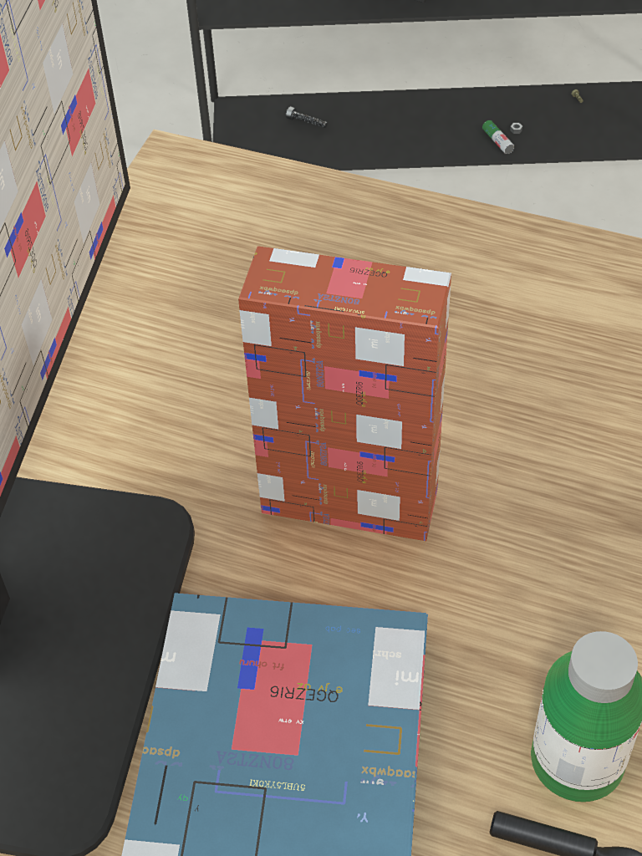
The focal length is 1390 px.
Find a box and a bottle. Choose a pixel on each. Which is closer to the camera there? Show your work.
Box: pixel (346, 388), depth ≈ 70.5 cm
Bottle: pixel (588, 718), depth ≈ 64.0 cm
Comparison: 64.0 < 70.5
Answer: bottle
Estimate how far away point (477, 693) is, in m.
0.738
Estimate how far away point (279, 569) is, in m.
0.789
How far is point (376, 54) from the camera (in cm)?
230.4
